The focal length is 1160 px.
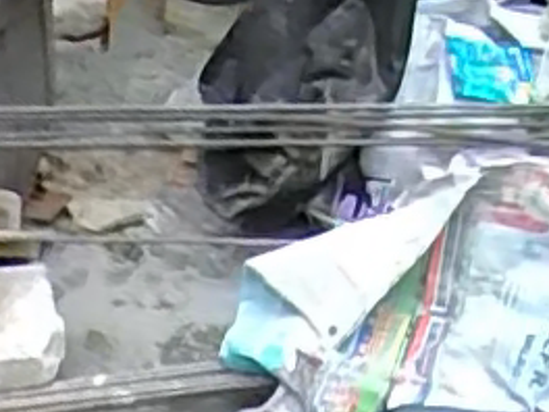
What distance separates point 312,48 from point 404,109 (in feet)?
0.571

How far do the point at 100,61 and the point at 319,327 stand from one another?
974mm

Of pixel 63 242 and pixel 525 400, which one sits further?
pixel 63 242

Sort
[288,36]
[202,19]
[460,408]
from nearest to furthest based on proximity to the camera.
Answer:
[460,408], [288,36], [202,19]

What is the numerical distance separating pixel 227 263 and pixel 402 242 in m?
0.376

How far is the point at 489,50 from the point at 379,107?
22.6 cm

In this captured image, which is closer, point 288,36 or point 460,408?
point 460,408

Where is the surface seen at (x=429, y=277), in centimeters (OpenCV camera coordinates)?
(21.8, 10.1, 164.4)

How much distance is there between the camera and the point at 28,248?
1760mm

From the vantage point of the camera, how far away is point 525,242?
5.286 ft

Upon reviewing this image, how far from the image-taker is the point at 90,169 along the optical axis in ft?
6.793

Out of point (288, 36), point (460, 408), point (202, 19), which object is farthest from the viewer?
point (202, 19)

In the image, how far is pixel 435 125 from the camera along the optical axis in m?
1.746

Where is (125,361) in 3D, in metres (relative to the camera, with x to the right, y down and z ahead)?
(-0.206, 0.215, 1.604)

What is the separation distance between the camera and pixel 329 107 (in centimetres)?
168.7

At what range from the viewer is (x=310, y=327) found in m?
1.634

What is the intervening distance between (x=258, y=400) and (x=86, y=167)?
689 millimetres

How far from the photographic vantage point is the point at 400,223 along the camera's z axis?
5.278ft

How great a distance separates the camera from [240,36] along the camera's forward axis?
5.830 feet

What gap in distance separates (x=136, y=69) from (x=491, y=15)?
749 millimetres

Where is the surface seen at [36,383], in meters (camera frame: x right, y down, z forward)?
(-0.319, 0.239, 1.546)

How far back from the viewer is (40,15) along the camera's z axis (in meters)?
1.800

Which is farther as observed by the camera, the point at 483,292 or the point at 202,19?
the point at 202,19
